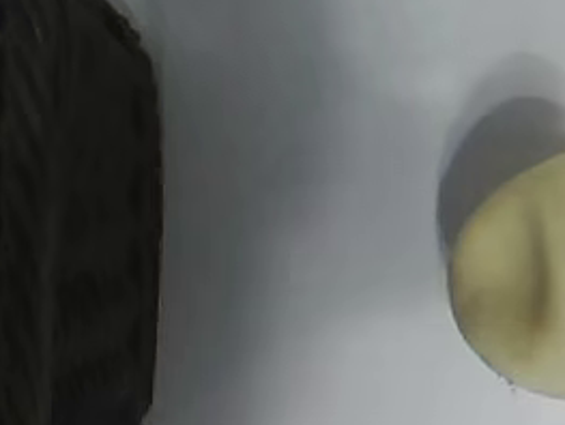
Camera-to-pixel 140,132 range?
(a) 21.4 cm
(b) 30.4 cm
b
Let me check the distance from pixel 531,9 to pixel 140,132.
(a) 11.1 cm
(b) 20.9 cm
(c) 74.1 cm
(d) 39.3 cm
a
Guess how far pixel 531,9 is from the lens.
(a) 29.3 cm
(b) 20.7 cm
a
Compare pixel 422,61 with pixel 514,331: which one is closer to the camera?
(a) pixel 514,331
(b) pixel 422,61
a
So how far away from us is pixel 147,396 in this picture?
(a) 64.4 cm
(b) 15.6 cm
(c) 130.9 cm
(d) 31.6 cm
d
